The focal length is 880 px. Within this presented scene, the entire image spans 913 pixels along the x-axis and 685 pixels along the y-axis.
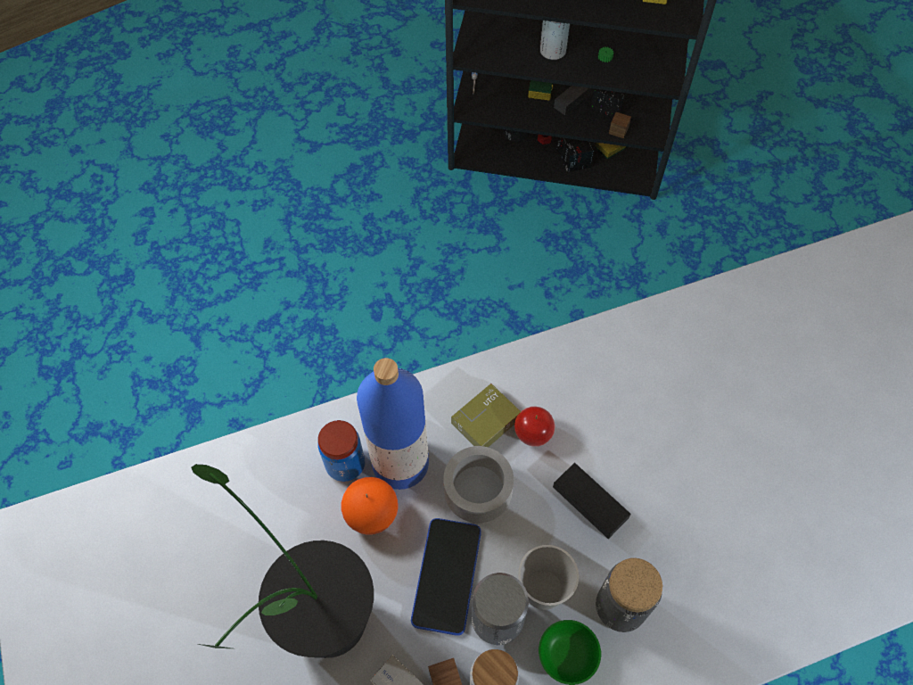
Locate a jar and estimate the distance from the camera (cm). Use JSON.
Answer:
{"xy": [341, 450], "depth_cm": 126.9}

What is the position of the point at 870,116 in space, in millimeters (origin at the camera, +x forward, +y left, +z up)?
(2662, -1248, 681)

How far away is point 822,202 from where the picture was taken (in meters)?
2.502

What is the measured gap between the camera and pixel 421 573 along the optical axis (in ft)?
4.181

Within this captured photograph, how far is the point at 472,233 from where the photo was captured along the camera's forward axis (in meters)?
2.455

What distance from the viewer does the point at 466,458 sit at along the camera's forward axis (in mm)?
1322

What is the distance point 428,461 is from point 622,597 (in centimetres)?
36.6

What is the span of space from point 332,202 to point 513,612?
1614mm

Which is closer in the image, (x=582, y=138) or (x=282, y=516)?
(x=282, y=516)

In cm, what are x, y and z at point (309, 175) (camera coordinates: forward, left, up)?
(256.0, 42.5, 48.4)

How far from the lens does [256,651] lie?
1230 millimetres

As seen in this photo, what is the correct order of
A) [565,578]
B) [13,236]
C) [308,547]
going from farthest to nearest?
[13,236] > [565,578] > [308,547]

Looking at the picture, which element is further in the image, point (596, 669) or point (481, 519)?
point (481, 519)

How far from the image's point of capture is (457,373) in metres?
1.444

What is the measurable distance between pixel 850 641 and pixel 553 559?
1.404 ft

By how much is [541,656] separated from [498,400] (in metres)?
0.389

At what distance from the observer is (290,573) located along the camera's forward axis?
115.0 cm

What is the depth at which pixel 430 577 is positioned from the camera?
1.272 meters
